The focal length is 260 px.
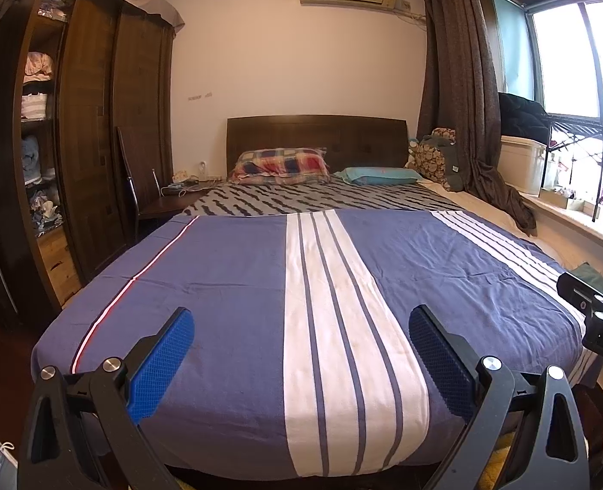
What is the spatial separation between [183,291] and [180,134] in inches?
76.10

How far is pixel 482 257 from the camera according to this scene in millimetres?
670

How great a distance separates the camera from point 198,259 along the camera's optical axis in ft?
2.293

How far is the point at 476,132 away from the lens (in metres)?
1.281

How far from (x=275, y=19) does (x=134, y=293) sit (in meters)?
2.273

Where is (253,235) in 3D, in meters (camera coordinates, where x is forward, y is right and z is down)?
(0.866, -0.158, -0.031)

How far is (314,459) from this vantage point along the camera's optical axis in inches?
11.42

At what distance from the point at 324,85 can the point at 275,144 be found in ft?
2.088

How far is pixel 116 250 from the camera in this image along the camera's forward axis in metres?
1.413

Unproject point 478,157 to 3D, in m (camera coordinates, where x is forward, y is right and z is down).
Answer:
(1.323, 1.113, -0.542)

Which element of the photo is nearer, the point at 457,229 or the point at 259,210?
the point at 457,229

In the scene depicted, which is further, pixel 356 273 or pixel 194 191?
pixel 194 191

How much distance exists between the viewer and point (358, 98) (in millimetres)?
1881

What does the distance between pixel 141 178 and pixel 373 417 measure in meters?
1.863

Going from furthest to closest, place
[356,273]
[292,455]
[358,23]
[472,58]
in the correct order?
[358,23], [472,58], [356,273], [292,455]

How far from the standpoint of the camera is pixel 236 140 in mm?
1937

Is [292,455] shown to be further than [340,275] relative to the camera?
No

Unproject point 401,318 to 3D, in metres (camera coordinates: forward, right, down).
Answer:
(0.446, 0.181, 0.135)

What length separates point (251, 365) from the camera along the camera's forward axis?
36.2cm

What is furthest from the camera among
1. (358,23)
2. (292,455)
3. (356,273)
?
(358,23)

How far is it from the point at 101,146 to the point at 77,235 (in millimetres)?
551

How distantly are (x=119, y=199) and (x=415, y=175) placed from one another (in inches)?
79.36

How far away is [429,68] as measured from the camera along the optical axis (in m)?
1.651
